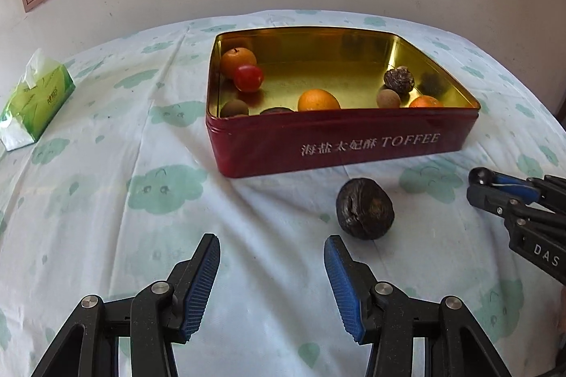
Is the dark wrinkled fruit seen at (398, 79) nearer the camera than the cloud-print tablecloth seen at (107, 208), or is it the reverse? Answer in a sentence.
That would be the cloud-print tablecloth.
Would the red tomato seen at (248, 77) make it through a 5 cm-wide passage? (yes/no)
Yes
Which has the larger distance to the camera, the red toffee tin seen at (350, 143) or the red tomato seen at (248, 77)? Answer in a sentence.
It's the red tomato.
